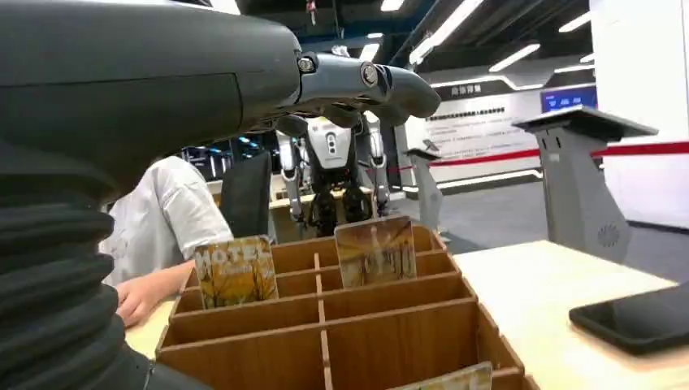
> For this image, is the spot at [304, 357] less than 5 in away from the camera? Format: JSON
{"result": false}
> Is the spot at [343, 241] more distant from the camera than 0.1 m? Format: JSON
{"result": true}
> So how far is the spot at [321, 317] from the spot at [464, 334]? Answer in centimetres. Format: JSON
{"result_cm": 8.4}
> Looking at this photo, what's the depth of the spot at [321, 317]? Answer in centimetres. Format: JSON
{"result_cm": 20.4}
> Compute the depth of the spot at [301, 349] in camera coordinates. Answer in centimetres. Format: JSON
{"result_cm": 19.3}
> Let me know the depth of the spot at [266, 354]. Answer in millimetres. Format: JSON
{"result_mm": 192}
